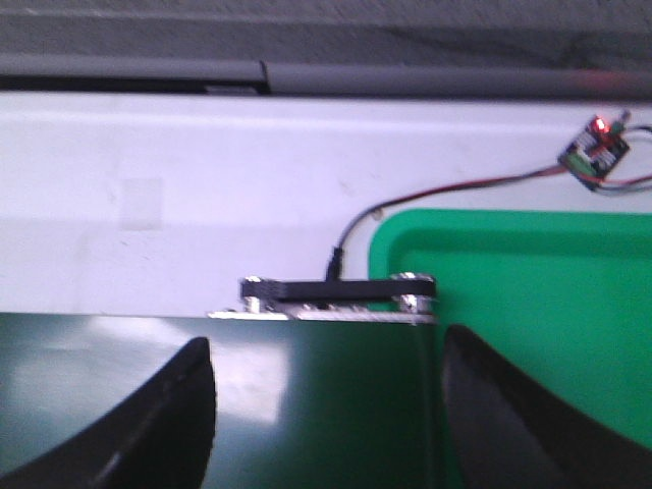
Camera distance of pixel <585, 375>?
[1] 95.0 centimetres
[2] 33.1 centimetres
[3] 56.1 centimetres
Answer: [2]
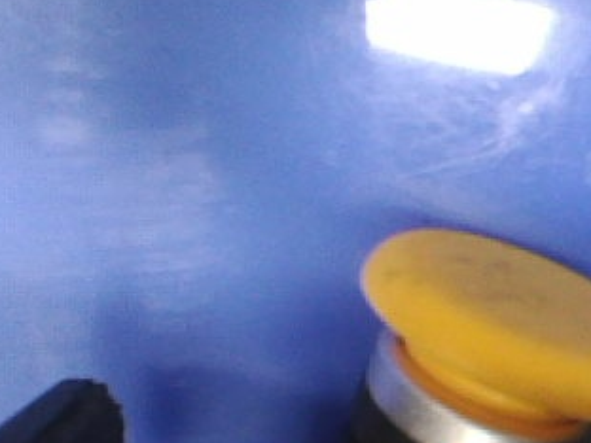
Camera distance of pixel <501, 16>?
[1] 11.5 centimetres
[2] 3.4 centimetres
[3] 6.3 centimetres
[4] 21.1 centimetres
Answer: [1]
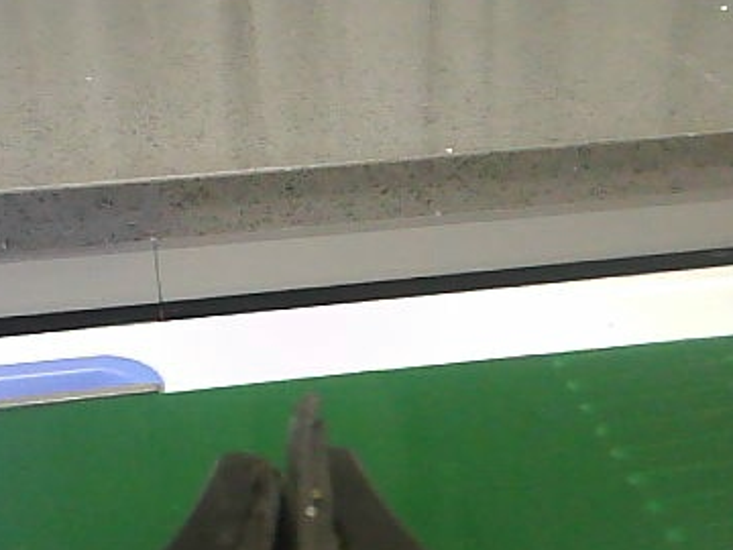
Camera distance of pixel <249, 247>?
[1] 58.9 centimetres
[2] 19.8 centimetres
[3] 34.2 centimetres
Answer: [1]
